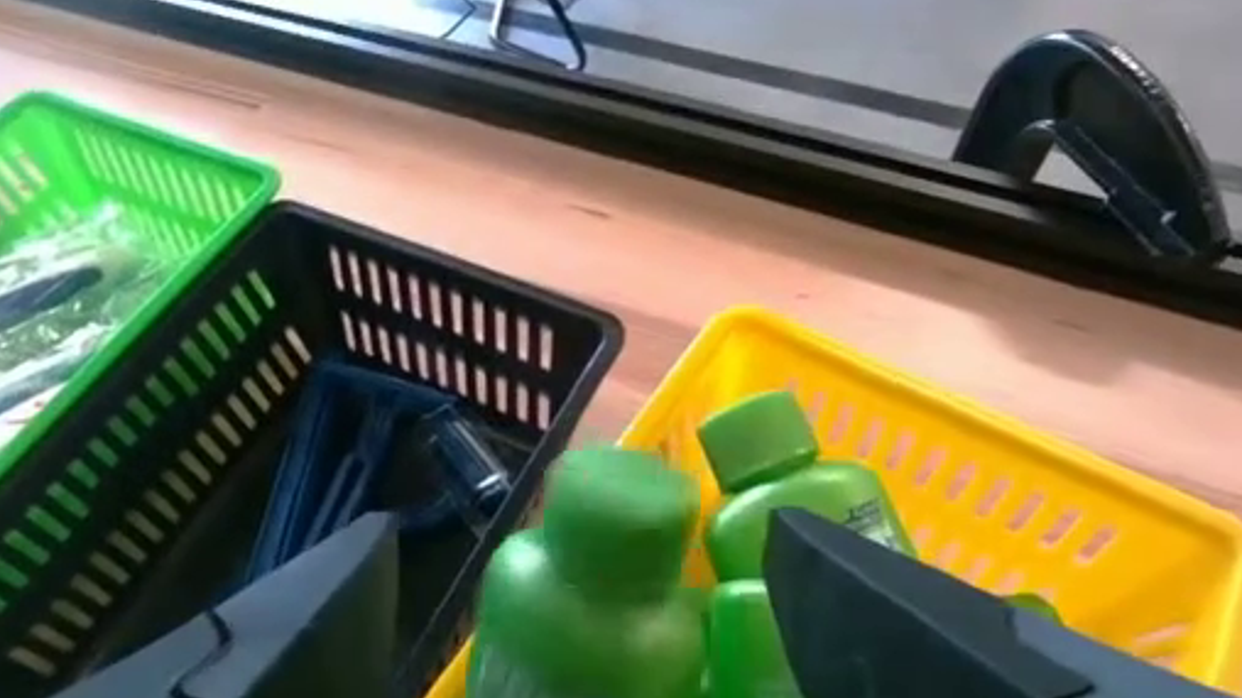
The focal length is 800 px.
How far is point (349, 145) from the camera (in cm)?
32.1
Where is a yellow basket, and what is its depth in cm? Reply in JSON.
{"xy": [1030, 515], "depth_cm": 16.1}
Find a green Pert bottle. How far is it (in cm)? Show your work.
Position in the image: (589, 642)
Endpoints: (475, 635), (700, 672)
Apparent size = √((700 - 475)² + (672 - 635)²) = 228 px
Real size ≈ 3.8 cm
Distance = focal length × real size / apparent size = 800 × 3.8 / 228 = 13.3 cm
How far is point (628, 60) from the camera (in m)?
1.760
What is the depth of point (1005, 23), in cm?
177.1
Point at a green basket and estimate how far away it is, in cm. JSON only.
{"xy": [55, 160], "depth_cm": 27.0}
